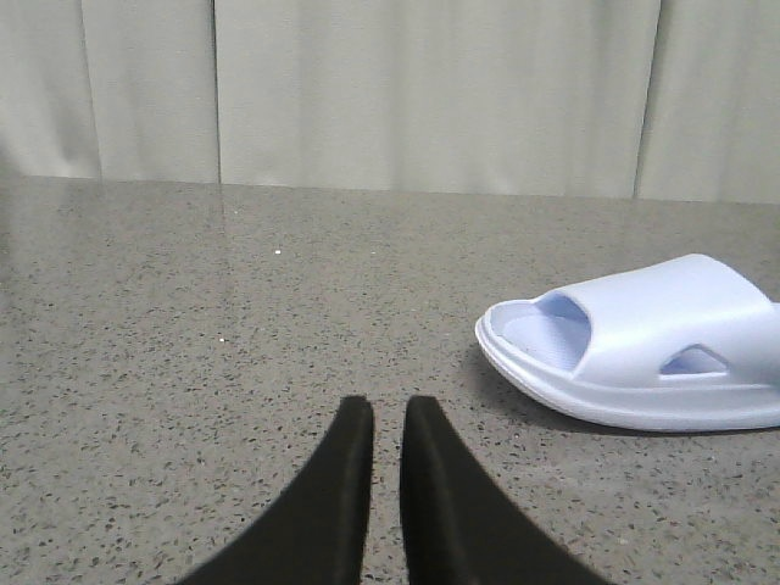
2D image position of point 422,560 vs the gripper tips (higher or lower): Lower
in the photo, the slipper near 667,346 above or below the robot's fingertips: Above
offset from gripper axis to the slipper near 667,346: Right: 4.8 inches, then down: 2.0 inches
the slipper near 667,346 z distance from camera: 10.3 inches
